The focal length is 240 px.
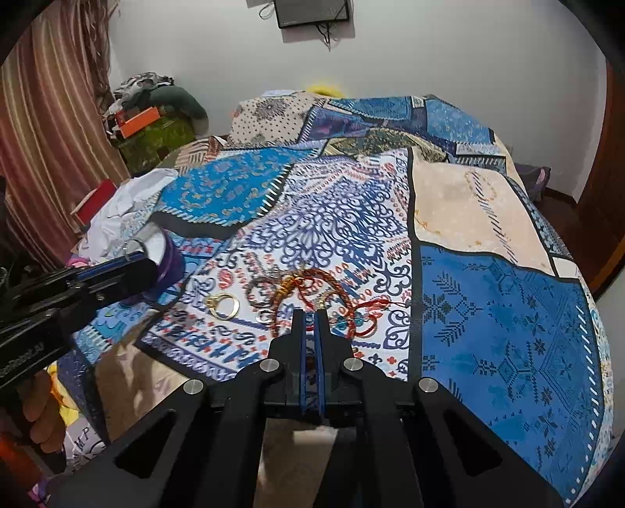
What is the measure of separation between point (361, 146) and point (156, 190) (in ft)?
2.510

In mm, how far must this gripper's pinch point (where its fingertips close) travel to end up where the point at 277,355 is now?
42

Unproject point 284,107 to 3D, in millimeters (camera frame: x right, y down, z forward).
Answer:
(-56, -420, 575)

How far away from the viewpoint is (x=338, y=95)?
1206 mm

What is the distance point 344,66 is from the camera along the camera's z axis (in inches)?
41.28

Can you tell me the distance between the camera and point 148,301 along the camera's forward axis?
0.214m

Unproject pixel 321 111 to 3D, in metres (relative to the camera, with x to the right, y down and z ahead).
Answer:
(0.048, -0.413, 0.586)

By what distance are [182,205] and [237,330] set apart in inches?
10.11

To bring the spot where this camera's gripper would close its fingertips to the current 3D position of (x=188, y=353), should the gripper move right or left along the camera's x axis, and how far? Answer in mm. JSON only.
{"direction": "left", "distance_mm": 72}

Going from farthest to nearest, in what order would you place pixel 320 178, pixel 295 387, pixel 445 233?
pixel 320 178
pixel 445 233
pixel 295 387

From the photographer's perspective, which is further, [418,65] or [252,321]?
[418,65]

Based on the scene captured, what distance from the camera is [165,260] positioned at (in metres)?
0.208

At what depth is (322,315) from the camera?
0.113m

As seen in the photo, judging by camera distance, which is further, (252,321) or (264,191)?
(264,191)

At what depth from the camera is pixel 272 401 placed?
6.8 centimetres

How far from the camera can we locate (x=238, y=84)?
1253 millimetres

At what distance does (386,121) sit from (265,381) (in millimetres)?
718

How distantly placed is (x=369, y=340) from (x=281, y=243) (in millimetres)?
98

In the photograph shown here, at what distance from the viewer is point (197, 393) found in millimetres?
63

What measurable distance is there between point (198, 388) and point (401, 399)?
66mm

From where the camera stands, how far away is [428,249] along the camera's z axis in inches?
6.36

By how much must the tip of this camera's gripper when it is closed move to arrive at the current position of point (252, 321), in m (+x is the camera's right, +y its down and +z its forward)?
(-0.034, 0.003, 0.019)

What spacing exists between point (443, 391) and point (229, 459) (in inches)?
2.61

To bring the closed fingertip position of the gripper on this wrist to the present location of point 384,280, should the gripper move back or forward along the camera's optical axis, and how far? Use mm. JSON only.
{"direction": "forward", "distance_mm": 23}

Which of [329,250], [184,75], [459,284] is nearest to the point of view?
[459,284]

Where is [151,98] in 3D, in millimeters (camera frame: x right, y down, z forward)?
(-997, -1047, 1078)

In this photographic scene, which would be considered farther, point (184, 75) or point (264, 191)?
point (184, 75)
